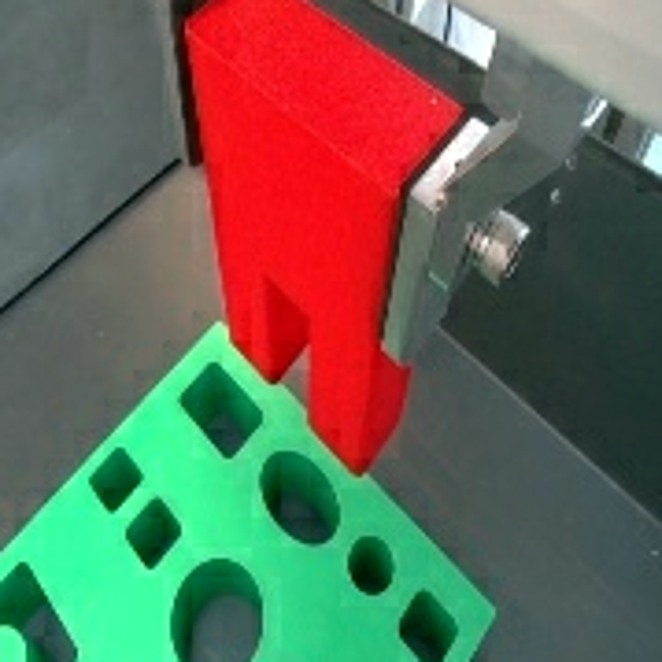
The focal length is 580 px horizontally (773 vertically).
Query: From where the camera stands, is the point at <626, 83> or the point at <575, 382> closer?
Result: The point at <626, 83>
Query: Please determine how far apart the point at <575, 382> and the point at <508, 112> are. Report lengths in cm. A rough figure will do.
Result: 34 centimetres
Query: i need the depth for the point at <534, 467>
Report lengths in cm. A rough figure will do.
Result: 43 centimetres
